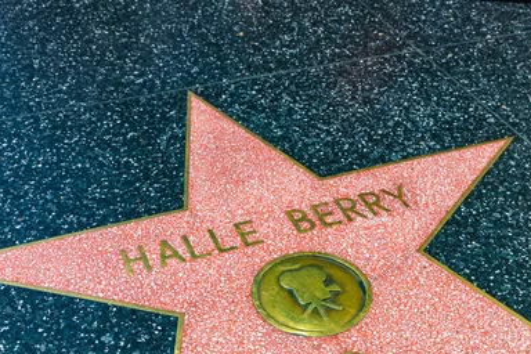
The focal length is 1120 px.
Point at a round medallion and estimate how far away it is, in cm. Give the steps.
Location: (311, 293)
Edge pixels: (252, 289), (371, 297)
Apparent size = sqrt((371 - 252)**2 + (297 - 289)**2) = 119 px
Actual size ~ 14.3 cm
Depth = focal length * actual size / apparent size = 1120 * 14.3 / 119 = 134.6 cm
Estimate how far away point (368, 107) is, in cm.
168.5
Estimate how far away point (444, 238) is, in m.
1.448
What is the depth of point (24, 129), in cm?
158.6
